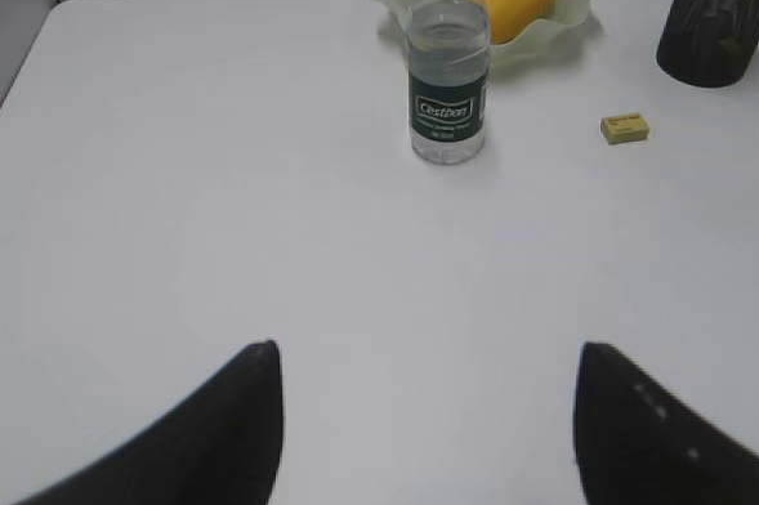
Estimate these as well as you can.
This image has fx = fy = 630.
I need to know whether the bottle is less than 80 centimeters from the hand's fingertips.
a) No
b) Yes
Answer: b) Yes
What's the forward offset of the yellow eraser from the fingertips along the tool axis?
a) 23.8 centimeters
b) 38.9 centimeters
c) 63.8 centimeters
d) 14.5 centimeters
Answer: b) 38.9 centimeters
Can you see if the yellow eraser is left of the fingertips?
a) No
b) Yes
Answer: a) No
